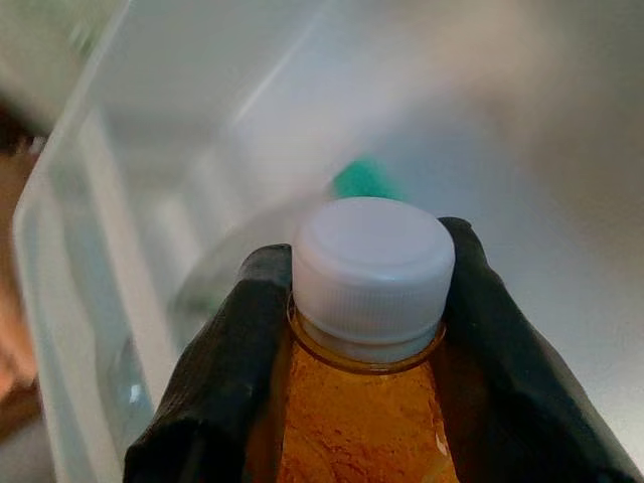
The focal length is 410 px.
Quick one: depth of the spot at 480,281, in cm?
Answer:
6.9 centimetres
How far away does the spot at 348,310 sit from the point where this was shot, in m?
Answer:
0.063 metres
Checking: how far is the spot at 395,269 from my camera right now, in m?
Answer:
0.062 metres
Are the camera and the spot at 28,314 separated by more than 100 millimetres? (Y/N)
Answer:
Y
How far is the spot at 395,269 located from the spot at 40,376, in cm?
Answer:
20.2 centimetres
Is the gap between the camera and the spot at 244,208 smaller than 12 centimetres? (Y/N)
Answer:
N
